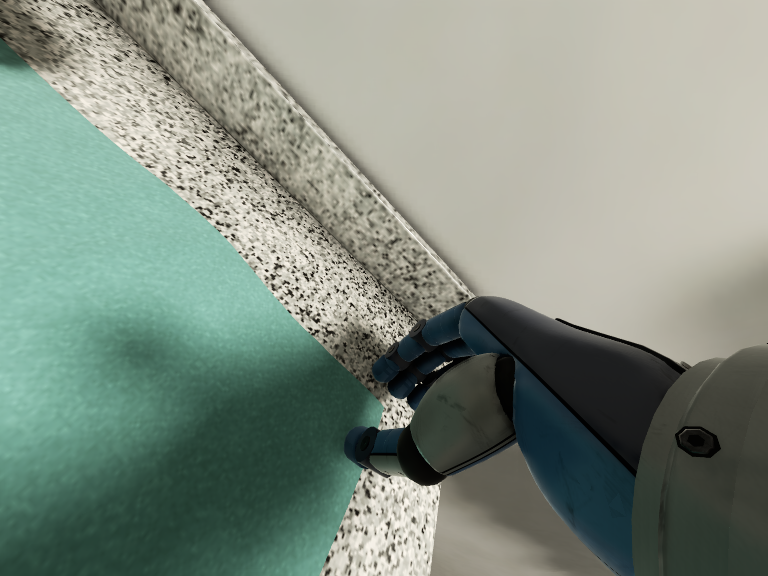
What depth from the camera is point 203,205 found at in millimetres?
174

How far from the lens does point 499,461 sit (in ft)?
1.241

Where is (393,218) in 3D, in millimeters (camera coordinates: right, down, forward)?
(8, -56, 217)

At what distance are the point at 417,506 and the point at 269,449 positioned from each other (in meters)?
0.103

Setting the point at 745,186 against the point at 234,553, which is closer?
the point at 234,553

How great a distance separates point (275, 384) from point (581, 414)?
0.458ft

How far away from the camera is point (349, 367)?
0.612 feet

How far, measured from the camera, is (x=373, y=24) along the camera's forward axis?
165mm

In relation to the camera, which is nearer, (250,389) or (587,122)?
(250,389)

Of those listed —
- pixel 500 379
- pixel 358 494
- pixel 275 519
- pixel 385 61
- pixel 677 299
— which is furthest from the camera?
pixel 677 299

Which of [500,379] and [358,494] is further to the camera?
[358,494]

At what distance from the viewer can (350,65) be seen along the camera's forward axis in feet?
0.590

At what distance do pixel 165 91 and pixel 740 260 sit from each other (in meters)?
0.414

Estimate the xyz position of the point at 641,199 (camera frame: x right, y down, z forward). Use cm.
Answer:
(16.4, -5.6, 17.2)

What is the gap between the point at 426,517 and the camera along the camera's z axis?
16.9cm

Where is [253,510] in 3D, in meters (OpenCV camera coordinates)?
(-0.056, 0.096, 0.116)

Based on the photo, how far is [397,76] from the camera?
17.5 centimetres

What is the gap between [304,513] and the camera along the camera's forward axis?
0.127 m

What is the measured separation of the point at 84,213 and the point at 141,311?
0.056 metres

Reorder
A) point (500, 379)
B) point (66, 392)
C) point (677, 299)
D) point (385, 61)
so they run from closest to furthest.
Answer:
point (500, 379)
point (66, 392)
point (385, 61)
point (677, 299)

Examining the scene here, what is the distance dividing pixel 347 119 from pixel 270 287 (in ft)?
0.442

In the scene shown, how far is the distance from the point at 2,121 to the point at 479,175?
255 mm

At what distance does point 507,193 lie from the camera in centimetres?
19.3
